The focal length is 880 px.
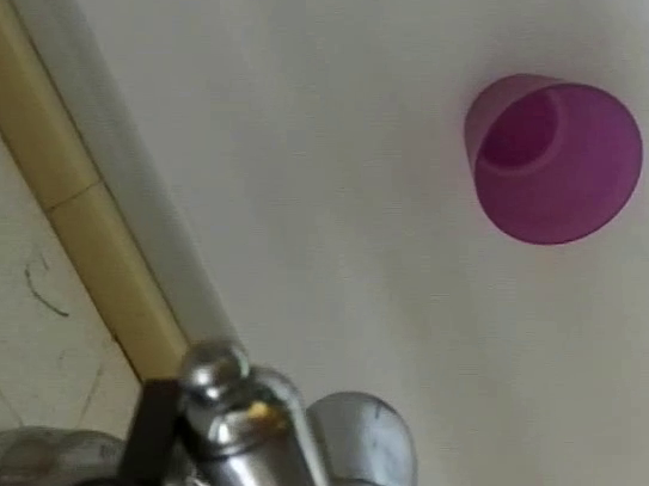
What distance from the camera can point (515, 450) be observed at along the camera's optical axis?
0.571 metres

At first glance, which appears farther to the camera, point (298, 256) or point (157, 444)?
point (298, 256)

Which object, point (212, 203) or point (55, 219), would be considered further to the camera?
point (212, 203)

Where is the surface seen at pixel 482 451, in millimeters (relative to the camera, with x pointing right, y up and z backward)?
(102, -136, -569)

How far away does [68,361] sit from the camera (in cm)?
29.9

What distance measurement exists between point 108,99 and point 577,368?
34.7cm

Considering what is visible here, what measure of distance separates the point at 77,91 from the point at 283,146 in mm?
178

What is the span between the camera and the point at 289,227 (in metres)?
0.512

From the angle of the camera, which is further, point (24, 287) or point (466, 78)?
point (466, 78)

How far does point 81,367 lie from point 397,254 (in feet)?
0.828

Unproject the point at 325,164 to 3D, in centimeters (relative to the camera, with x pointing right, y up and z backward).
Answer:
(0.0, 4.4, -50.1)

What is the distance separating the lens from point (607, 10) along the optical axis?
478 millimetres

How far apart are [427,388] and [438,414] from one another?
2.1 centimetres

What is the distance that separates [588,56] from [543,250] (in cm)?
11.0

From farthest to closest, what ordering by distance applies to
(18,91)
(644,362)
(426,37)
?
(644,362)
(426,37)
(18,91)

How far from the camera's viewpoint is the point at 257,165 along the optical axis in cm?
50.0

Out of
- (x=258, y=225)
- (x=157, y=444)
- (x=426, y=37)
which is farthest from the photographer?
(x=258, y=225)

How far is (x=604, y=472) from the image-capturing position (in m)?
0.580

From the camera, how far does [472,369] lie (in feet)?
1.800

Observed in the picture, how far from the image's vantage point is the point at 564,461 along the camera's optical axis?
57.6cm

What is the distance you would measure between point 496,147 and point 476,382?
18.9 cm

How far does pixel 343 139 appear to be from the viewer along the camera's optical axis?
0.496m

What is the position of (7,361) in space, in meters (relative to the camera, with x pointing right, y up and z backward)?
(-0.097, -0.036, -0.260)
